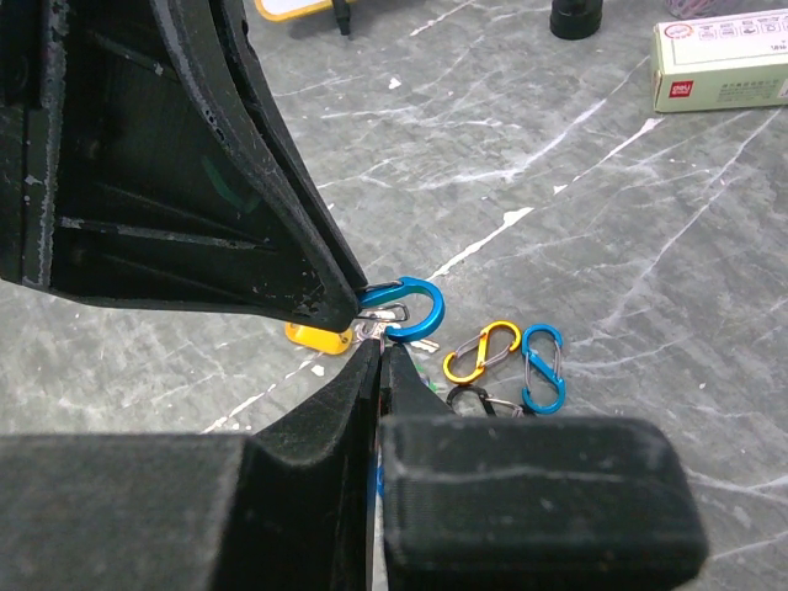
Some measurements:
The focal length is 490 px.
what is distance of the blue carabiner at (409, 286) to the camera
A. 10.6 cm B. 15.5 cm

B

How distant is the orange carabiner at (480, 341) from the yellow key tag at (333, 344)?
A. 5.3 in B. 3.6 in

B

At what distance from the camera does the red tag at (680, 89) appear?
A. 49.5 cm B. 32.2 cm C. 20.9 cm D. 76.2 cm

B

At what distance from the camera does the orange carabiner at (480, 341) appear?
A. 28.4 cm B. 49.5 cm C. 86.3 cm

A

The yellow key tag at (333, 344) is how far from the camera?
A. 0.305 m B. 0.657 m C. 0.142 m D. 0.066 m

A

